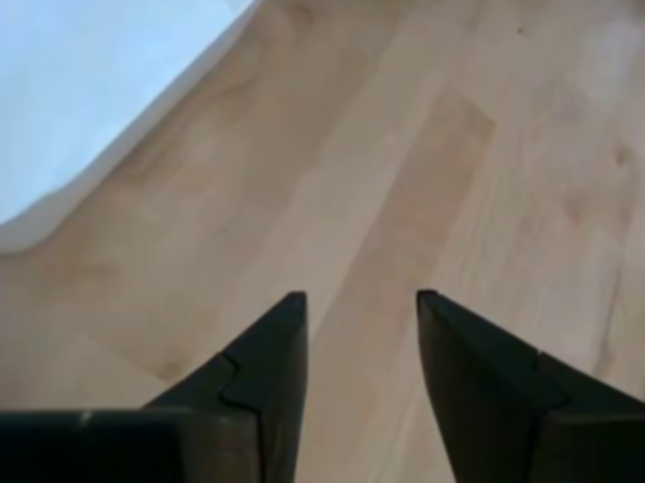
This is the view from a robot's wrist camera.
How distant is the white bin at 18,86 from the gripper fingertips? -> 19.4 centimetres
